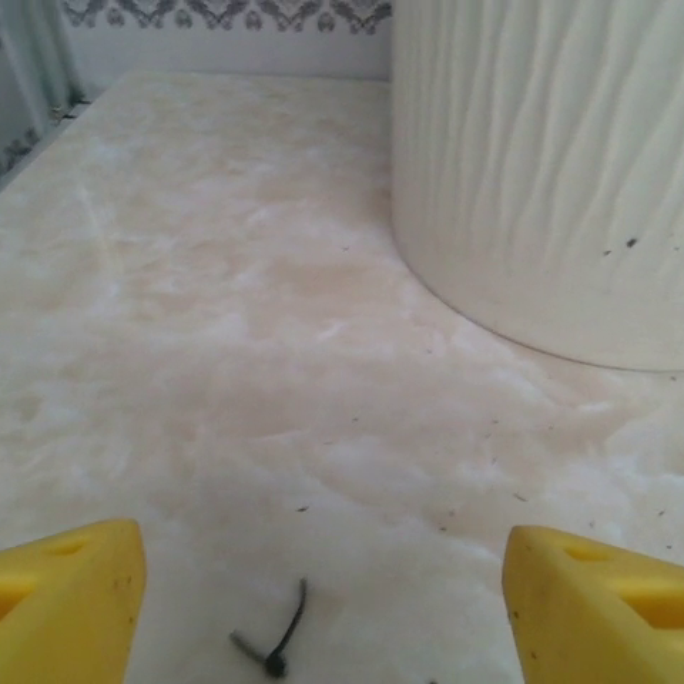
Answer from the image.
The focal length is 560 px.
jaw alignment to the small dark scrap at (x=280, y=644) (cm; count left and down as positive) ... 1, 8
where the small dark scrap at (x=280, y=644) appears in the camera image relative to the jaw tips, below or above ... below
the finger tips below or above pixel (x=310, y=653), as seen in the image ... above
